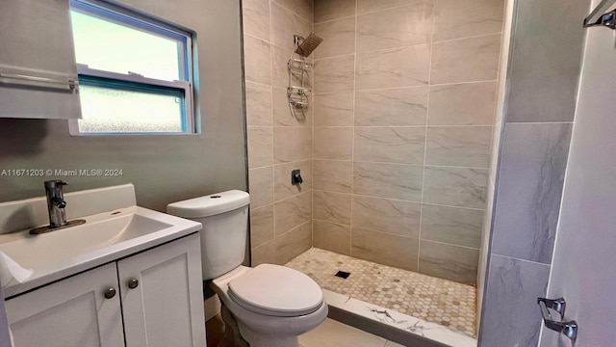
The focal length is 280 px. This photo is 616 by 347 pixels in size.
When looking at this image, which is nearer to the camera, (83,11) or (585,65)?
(585,65)

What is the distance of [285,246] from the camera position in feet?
7.54

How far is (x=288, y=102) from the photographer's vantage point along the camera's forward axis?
2.18m

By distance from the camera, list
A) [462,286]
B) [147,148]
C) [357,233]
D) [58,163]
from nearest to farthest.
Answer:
[58,163] < [147,148] < [462,286] < [357,233]

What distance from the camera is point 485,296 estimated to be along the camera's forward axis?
3.73ft

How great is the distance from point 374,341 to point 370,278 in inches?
23.1

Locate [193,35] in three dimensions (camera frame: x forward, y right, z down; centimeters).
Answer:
(150, -62, -75)

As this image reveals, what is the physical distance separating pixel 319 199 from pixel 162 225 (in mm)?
1660

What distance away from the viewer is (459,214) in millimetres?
2006

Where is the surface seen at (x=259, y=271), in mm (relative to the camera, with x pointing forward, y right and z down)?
(1455, -255, 512)

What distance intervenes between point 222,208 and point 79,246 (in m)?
0.55

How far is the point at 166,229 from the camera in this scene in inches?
38.8

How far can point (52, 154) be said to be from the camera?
1.05 m

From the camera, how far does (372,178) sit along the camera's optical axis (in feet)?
7.55

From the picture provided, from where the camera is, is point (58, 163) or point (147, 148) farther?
point (147, 148)

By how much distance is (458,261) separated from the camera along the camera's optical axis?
80.9 inches

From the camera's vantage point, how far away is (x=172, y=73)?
4.98ft

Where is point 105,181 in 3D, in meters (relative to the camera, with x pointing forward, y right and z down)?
(1.20, -0.87, 0.04)

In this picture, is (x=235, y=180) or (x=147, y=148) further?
(x=235, y=180)

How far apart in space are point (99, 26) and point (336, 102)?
5.35 ft

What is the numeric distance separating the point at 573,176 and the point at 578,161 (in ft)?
0.21

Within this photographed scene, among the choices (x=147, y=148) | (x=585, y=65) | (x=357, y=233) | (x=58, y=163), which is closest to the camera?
(x=585, y=65)

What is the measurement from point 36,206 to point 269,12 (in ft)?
5.55
